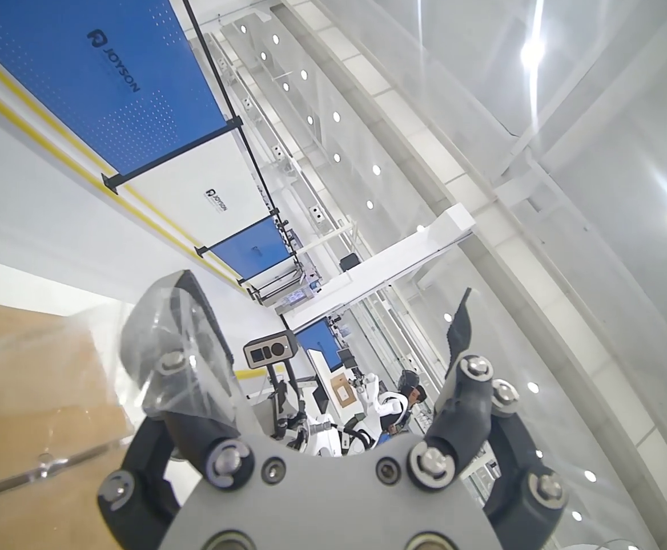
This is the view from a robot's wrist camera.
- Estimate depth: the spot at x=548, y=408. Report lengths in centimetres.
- The depth is 597.9 cm.
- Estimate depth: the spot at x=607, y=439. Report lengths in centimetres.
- The depth is 549.1 cm.
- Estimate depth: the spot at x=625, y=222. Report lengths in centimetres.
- The depth is 413.1 cm.
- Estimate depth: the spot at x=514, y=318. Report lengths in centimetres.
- The depth is 655.1 cm.
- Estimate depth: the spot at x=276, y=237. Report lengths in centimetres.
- The depth is 377.9 cm.
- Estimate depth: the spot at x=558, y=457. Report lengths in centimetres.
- The depth is 573.4 cm.
